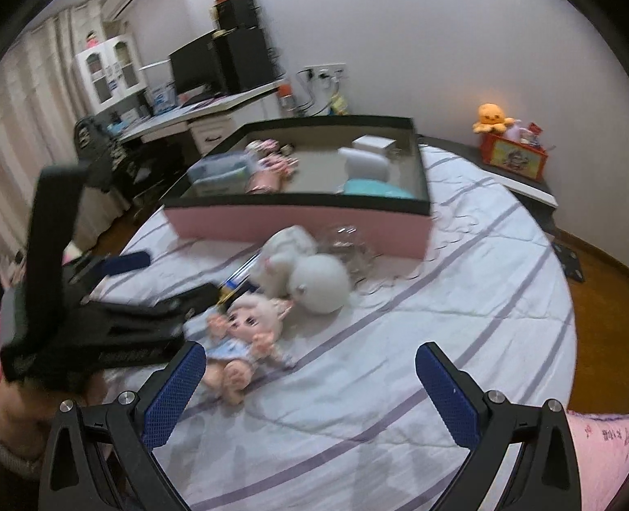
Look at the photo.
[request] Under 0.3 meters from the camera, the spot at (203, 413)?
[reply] yes
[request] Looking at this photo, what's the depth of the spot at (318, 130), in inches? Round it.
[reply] 14 inches
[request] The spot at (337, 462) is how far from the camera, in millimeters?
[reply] 107 millimeters
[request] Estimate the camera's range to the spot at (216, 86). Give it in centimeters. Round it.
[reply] 129 centimeters
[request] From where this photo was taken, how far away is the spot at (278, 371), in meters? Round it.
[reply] 0.15 meters
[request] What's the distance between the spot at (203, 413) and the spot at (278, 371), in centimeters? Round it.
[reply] 6 centimeters
